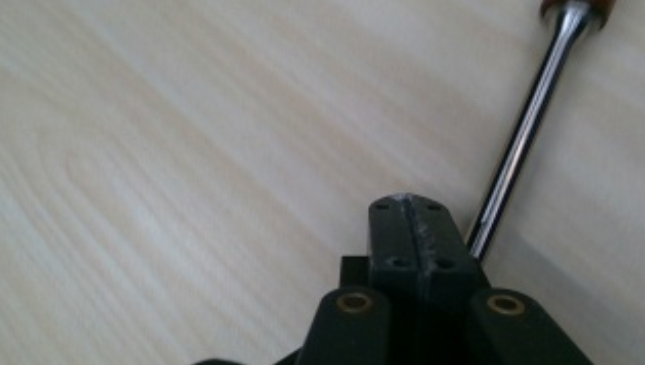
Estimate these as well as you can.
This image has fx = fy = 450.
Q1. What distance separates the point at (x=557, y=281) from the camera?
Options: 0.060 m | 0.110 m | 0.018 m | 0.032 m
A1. 0.110 m

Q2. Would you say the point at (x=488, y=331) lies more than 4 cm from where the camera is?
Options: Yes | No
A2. Yes

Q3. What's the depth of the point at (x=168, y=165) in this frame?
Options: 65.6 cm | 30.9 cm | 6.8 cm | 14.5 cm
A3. 14.5 cm

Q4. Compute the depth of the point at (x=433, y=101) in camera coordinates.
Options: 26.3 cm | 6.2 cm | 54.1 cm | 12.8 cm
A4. 12.8 cm

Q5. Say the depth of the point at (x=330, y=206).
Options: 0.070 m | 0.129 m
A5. 0.129 m

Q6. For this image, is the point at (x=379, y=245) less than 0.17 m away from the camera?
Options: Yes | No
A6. Yes

